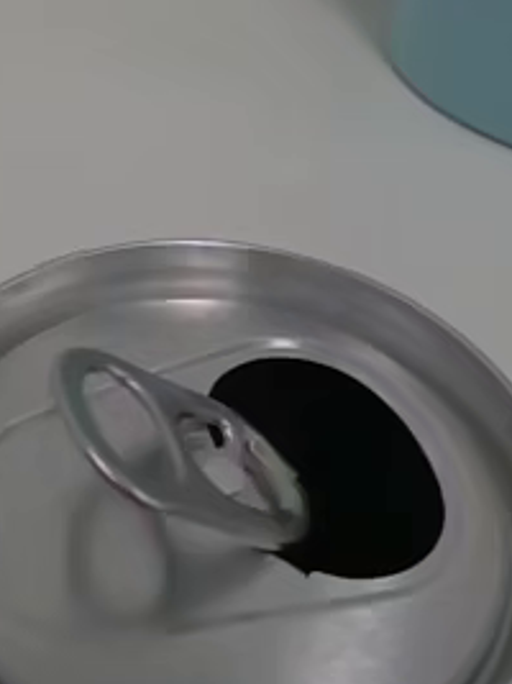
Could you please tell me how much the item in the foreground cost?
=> I'm sorry, but I can't tell its price from the photo.
If you measured from the camera, would the can at (x=224, y=651) or point (x=37, y=311) be closer? Reply in plain English.
=> The can at (x=224, y=651) is the nearer one.
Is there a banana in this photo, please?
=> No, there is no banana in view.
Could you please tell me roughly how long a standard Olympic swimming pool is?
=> About 50 metres.
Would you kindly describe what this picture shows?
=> It shows a close view of the top of an opened silver can with its pull tab raised, on a pale surface, with part of a teal object in the top right corner.
Based on this photo, what's the distance between point (x=331, y=475) and the can at (x=224, y=651)? A rough figure will do. Reply in plain English.
=> I get 2 cm.
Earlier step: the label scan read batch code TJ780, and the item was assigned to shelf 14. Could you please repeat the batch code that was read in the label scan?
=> The batch code was TJ780.
